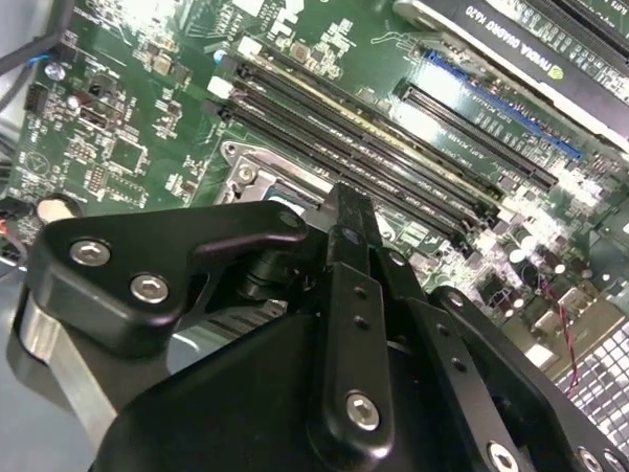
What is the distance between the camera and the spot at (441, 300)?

Roughly 11.5 centimeters from the viewpoint.

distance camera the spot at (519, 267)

I'd estimate 23.6 centimeters.

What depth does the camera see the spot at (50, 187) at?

Roughly 22.3 centimeters from the viewpoint.

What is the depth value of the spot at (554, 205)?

It's 21.9 centimeters away.

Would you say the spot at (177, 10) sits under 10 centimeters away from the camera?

no

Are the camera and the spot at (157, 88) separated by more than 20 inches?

no

